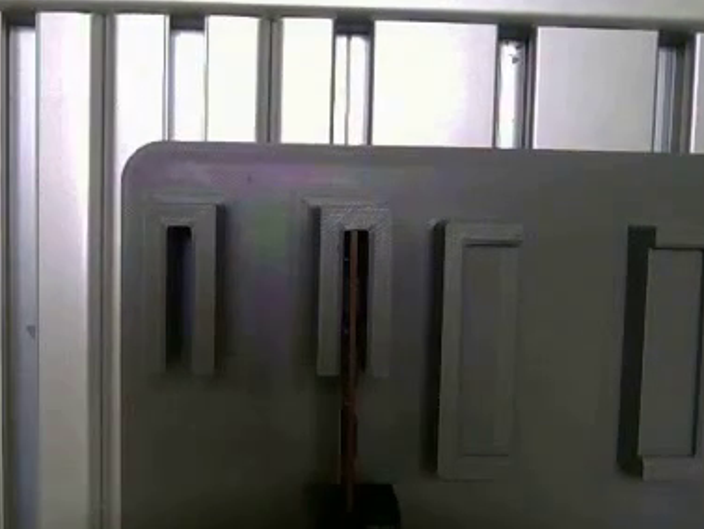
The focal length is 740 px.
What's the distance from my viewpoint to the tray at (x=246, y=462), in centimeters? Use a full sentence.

From where the picture was taken, the tray at (x=246, y=462) is about 17.1 centimetres away.

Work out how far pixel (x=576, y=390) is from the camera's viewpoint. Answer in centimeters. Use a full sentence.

Along the camera's viewing axis, pixel (x=576, y=390) is 17.9 centimetres out.

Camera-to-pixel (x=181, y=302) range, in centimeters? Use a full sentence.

The depth of pixel (x=181, y=302) is 15.9 centimetres.

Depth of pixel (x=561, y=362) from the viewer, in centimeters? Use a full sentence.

The distance between the lens and pixel (x=561, y=362) is 17.8 centimetres.

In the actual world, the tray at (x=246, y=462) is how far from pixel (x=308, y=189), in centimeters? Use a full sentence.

From the tray at (x=246, y=462) to pixel (x=308, y=189) it is 6.5 centimetres.

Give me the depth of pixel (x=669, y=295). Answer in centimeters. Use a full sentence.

The estimated depth of pixel (x=669, y=295) from the camera is 17.3 centimetres.

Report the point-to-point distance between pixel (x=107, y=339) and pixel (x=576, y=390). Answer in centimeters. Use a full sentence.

Between pixel (x=107, y=339) and pixel (x=576, y=390), the distance is 11.3 centimetres.

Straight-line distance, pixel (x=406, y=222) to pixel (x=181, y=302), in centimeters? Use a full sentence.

Measured point to point, pixel (x=406, y=222) and pixel (x=181, y=302) are 5.4 centimetres apart.

